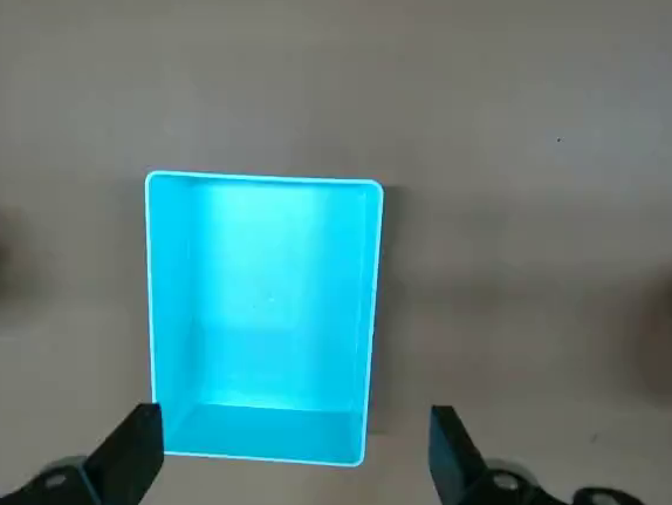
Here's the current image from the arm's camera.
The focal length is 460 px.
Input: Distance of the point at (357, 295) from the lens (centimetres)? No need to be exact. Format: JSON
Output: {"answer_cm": 58}
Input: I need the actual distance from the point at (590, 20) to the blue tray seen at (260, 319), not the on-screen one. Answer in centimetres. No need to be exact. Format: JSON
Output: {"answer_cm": 52}
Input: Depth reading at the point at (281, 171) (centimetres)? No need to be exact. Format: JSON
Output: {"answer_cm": 55}
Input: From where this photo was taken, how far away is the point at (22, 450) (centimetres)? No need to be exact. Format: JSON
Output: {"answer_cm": 62}
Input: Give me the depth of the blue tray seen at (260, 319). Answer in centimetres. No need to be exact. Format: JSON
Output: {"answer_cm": 58}
